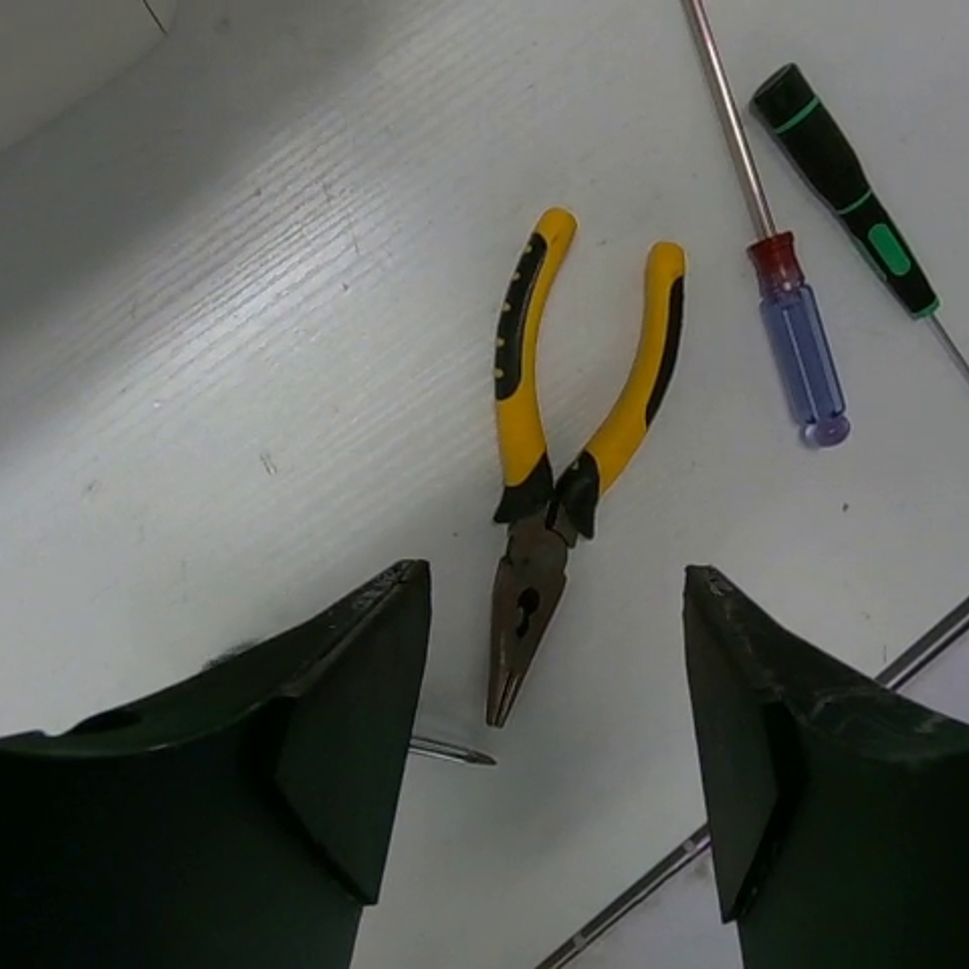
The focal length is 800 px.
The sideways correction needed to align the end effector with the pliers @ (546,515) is 0.7 centimetres left.
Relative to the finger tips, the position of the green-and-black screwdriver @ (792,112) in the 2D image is higher.
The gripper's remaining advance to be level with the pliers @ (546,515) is 7.2 centimetres.
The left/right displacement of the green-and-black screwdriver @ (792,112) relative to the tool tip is 7.1 centimetres right.
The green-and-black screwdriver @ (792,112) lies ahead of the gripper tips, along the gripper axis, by 17.0 centimetres.
